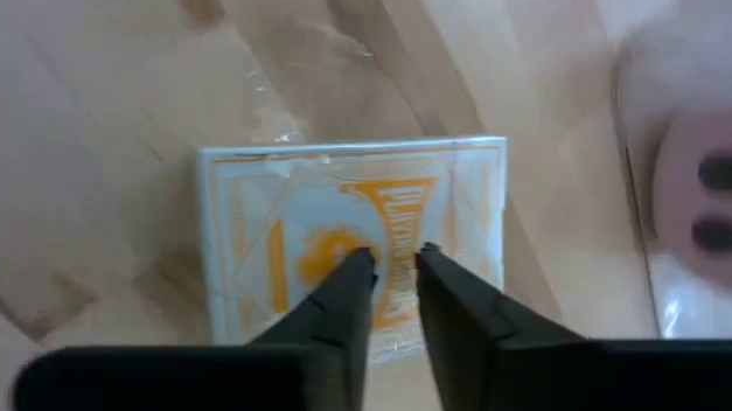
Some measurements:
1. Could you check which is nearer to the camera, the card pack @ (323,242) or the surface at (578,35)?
card pack @ (323,242)
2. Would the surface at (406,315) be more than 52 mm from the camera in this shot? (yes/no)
yes
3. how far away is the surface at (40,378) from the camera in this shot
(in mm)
33
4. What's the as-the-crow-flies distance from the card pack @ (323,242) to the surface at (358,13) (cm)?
6.5
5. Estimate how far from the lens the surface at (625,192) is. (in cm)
16.2
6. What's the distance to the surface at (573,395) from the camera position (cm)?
4.2
